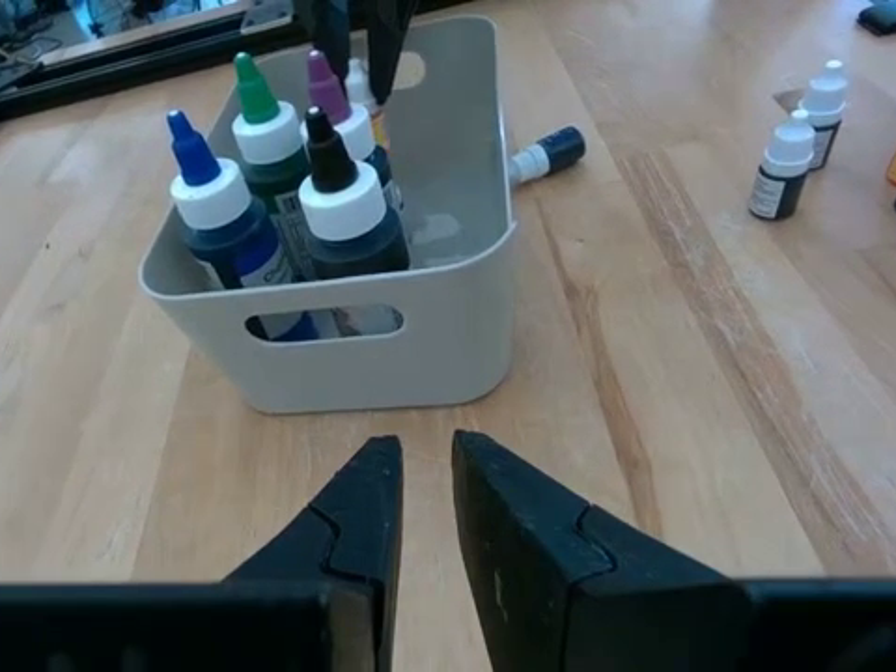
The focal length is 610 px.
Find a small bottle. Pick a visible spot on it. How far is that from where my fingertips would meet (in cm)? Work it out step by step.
Where the fingertips would meet: pixel (421, 447), depth ≈ 11.0 cm
Small bottle: pixel (784, 165), depth ≈ 25.5 cm
Forward = object depth − fingertip depth = 25.5 − 11.0 = 14.5 cm
Right of the fingertips ≈ 16.9 cm
Down from the fingertips ≈ -9.5 cm
Straight-line distance = √(forward² + right² + down²) = √(14.5² + 16.9² + (-9.5)²) = 24.2 cm
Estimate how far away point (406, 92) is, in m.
0.33
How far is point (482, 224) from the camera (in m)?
0.32
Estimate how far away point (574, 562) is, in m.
0.06
